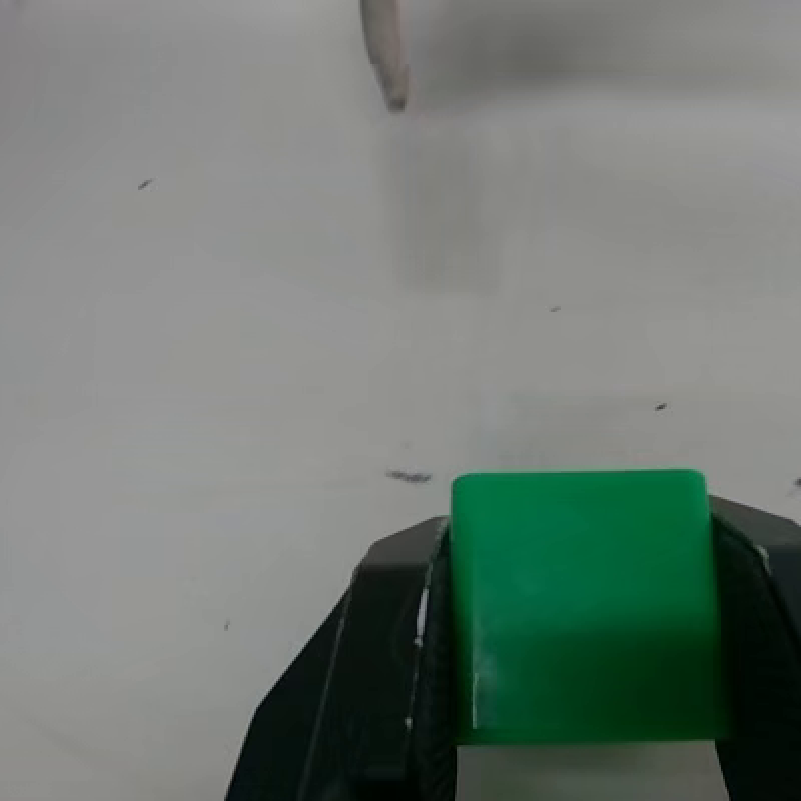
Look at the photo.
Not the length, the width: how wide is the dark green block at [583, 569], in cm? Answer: Approximately 2.6 centimetres
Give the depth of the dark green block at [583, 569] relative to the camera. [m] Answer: Approximately 0.080 metres
